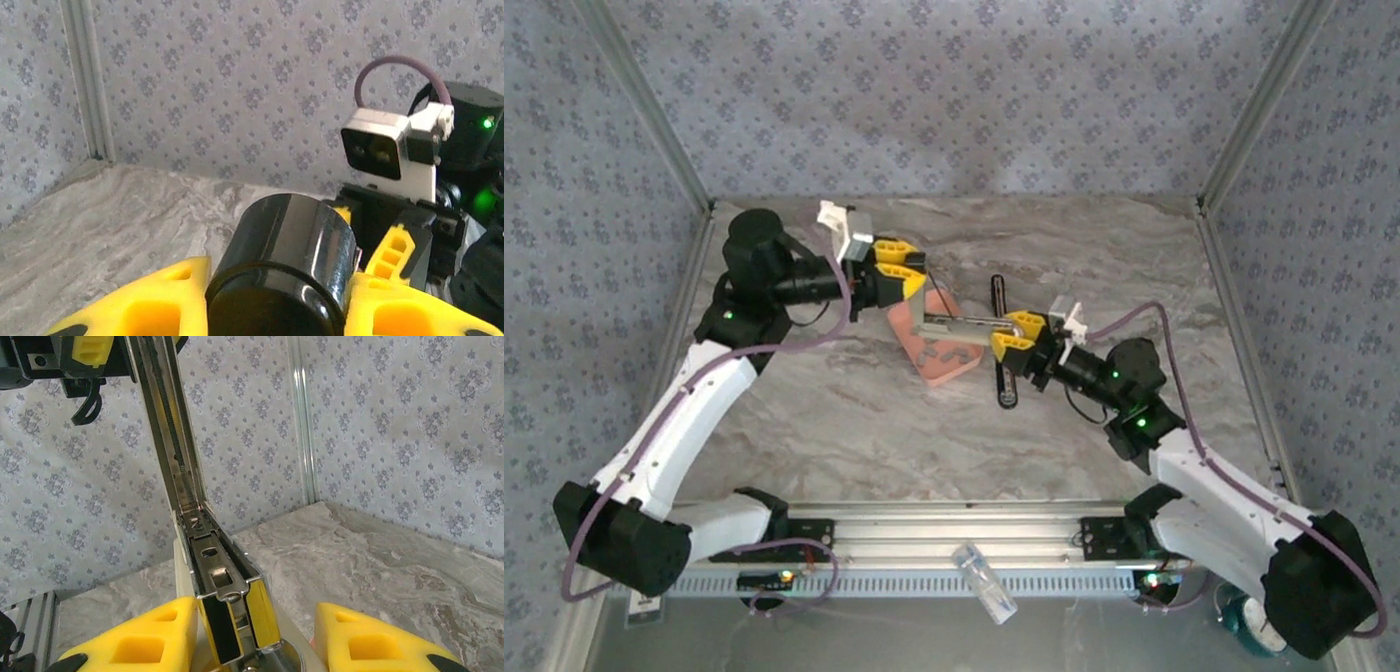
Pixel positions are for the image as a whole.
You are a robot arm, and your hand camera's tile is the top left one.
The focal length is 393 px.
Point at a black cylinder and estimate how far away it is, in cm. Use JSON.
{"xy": [283, 280], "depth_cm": 6.5}
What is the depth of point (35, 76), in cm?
71.4
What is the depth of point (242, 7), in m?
0.723
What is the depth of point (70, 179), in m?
0.801
